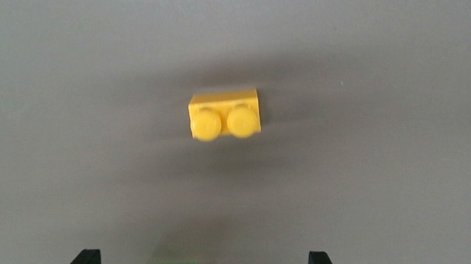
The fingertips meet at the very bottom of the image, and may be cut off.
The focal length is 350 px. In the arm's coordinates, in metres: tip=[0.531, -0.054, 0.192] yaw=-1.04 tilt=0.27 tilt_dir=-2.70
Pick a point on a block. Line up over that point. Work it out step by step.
Block: at (230, 113)
Where the gripper would land: (220, 135)
Gap right in the picture ≈ 0.009 m
Gap up in the picture ≈ 0.021 m
Picture right, in the arm's axes = (cos(yaw), sin(yaw)) = (cos(-1.04), sin(-1.04)) = (0.506, -0.862)
Picture up, in the arm's axes = (-sin(yaw), cos(yaw)) = (0.862, 0.506)
Move = gap right × picture right + gap up × picture up = 0.009 × (0.506, -0.862) + 0.021 × (0.862, 0.506) = (0.023, 0.003) m
Goal = tip + move = (0.531, -0.054) + (0.023, 0.003) = (0.554, -0.051) m
Distance to move = √(0.023² + 0.003²) = 0.023 m
Lined up before moving (within 0.02 m)? 0.023 ≥ 0.02, so no
